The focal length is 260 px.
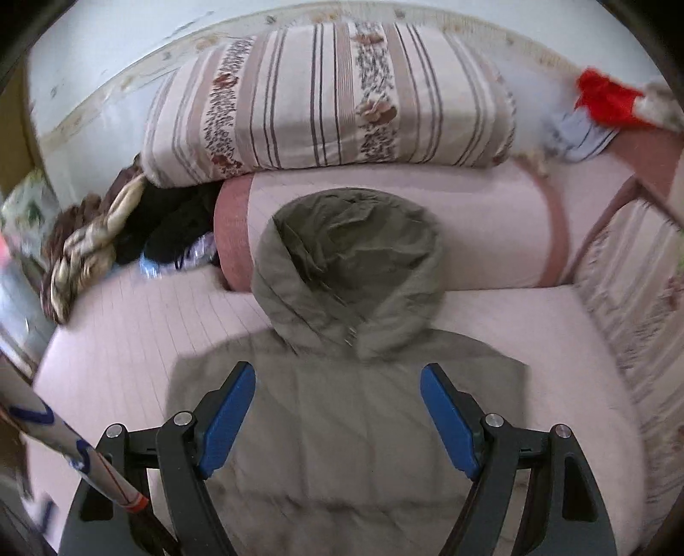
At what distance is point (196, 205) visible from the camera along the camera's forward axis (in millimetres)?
541

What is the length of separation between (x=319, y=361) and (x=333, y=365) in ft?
0.073

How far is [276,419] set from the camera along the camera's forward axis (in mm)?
257

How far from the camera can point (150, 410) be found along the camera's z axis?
32.3 cm

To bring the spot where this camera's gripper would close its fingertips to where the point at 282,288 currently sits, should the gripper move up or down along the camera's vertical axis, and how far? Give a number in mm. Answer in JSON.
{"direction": "up", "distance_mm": 46}

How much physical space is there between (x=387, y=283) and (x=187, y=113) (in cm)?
51.6

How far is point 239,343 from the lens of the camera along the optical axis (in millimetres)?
389

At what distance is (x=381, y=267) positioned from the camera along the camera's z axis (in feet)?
1.390

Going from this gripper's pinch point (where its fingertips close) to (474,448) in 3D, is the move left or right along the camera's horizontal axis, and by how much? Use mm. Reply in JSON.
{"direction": "right", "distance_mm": 39}

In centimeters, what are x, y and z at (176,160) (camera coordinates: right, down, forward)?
(-32.9, -27.5, 40.8)

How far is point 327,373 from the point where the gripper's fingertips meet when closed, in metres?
0.187

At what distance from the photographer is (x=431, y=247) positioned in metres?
0.380

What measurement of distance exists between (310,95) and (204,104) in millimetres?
214

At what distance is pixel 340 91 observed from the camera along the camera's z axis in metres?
0.348

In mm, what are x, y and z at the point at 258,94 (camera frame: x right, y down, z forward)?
(-143, -363, 357)

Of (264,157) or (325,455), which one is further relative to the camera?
(264,157)

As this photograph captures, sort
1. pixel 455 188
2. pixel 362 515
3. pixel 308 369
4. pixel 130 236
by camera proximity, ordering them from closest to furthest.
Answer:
pixel 362 515 → pixel 308 369 → pixel 455 188 → pixel 130 236

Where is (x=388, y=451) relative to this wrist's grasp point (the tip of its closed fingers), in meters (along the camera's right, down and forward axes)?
(0.052, 0.128, 0.109)

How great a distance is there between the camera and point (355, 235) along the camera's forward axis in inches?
15.90

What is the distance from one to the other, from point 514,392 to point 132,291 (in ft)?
2.539

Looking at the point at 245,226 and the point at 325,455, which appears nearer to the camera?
the point at 325,455

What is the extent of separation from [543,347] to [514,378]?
0.643ft

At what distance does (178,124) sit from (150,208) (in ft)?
0.866

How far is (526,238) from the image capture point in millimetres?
443

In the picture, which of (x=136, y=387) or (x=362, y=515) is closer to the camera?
(x=362, y=515)

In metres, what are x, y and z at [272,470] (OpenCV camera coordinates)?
(-0.070, 0.186, 0.228)

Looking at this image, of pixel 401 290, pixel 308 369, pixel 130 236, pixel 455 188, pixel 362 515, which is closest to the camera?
pixel 362 515
